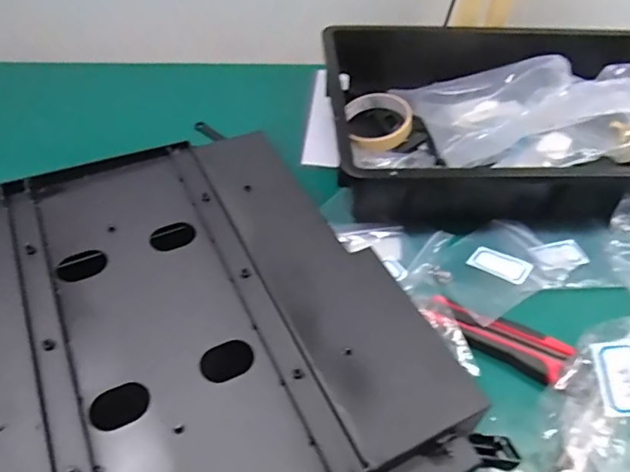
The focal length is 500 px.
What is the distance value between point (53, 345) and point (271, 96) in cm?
45.0

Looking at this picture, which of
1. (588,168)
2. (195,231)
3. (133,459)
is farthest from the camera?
(588,168)

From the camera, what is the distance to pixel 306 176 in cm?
59.4

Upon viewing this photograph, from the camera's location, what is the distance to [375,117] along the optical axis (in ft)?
2.058

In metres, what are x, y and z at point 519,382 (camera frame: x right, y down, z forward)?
(0.170, 0.122, 0.419)

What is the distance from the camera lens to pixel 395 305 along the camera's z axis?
346mm

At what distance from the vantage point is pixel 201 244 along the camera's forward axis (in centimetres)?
37.8

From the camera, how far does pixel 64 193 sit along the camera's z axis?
0.420 metres

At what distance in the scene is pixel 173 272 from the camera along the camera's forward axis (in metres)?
0.355

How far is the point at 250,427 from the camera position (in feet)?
0.953

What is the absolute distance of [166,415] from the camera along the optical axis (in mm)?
293

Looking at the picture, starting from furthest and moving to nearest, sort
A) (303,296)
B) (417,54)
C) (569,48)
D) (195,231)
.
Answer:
(417,54), (569,48), (195,231), (303,296)

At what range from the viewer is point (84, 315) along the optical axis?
336 mm

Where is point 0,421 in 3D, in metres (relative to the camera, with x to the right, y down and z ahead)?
(-0.180, 0.106, 0.287)

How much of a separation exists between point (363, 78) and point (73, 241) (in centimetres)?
55.3

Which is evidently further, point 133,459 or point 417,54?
point 417,54

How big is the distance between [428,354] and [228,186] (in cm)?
20.9

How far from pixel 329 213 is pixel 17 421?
1.177ft

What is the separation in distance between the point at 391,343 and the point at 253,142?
23.0 cm

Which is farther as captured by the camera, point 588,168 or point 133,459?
point 588,168

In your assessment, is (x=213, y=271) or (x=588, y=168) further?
(x=588, y=168)

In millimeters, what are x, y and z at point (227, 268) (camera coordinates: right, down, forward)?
(-63, 23, 359)

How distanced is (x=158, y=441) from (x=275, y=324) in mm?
98
